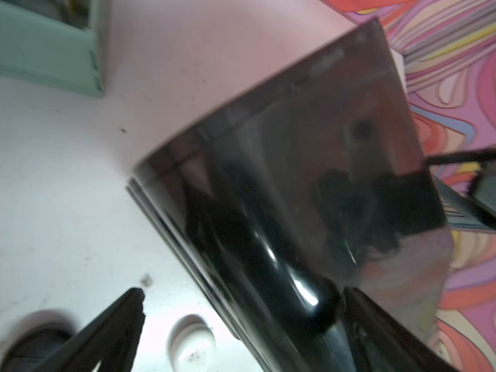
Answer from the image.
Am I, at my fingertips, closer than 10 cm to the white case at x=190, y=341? No
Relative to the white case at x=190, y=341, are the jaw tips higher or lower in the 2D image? Higher
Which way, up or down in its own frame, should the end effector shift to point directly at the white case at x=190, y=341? Down
